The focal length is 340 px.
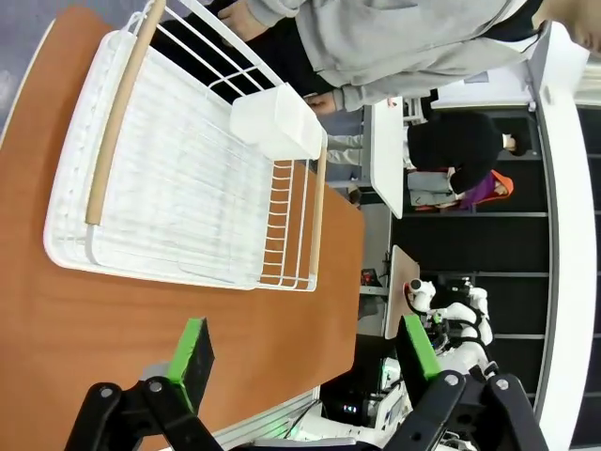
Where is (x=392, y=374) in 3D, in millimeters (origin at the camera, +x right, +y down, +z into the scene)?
(604, 934, 2026)

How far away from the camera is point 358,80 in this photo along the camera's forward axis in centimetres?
80.0

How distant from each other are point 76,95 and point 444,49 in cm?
73.4

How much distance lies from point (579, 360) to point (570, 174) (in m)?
2.71

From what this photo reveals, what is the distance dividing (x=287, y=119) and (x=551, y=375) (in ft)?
16.72

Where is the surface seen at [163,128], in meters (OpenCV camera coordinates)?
(-0.198, -0.149, 0.453)

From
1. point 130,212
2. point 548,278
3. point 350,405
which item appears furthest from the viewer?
point 548,278

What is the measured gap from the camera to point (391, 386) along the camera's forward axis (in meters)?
2.02

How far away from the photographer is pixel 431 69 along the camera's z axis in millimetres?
737

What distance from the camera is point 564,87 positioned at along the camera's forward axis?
13.141 feet

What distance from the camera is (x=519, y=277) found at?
414.2 cm

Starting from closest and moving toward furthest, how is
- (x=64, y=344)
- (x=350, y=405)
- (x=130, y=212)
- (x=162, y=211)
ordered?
(x=64, y=344) < (x=130, y=212) < (x=162, y=211) < (x=350, y=405)

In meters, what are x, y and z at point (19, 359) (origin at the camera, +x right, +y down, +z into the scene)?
(-0.303, 0.139, 0.257)

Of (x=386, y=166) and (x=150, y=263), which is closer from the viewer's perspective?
(x=150, y=263)

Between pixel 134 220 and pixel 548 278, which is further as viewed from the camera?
pixel 548 278

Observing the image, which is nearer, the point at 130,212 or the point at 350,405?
the point at 130,212

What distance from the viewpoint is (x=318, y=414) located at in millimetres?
1063

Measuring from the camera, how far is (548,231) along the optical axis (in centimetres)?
404.9

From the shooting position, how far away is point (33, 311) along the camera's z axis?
28.1 centimetres

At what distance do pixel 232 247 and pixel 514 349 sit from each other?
16.011 ft

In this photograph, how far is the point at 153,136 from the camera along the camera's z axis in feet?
1.44

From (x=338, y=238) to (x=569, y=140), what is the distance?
5.17m

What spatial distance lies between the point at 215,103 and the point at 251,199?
0.635 ft
